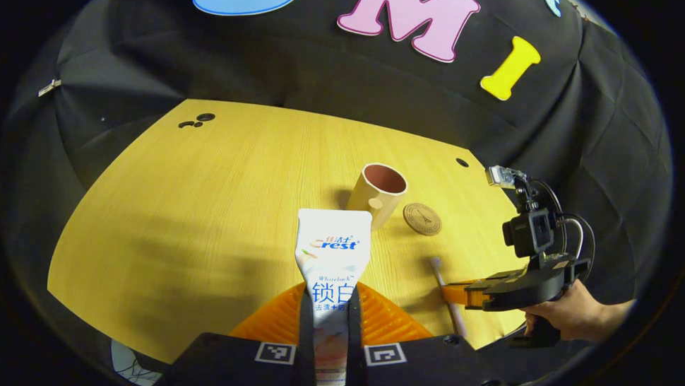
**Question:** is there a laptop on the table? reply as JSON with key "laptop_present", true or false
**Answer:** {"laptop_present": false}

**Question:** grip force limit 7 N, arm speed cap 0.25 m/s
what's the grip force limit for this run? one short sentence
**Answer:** The grip force limit is 7 N.

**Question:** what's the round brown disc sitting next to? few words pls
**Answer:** next to the cup

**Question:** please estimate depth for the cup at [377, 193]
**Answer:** The camera is separated from the cup at [377, 193] by 32.6 centimetres.

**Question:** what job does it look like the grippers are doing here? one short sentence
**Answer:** Two grippers seem to be handling toothbrushing items, with one holding a Crest tube and the other at a thin stick-like item on the table.

